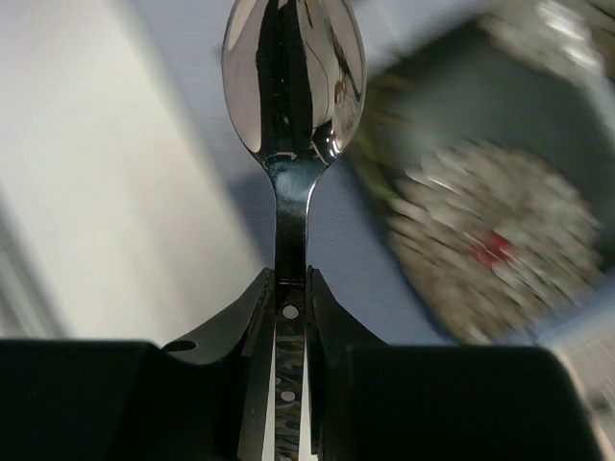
(1) Which is nearer in depth, the shiny spoon at (293, 77) or the point at (177, 95)?
Solution: shiny spoon at (293, 77)
(2) which is deeper the point at (247, 405) or the point at (475, 30)
Solution: point at (475, 30)
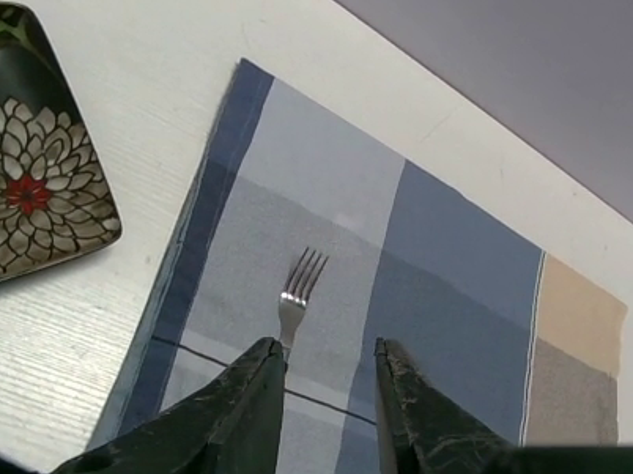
(3) Which is nearer in depth, the point at (192, 33) or the point at (10, 356)?
Solution: point at (10, 356)
(4) which is deeper the point at (276, 111) or the point at (144, 169)
Solution: point at (276, 111)
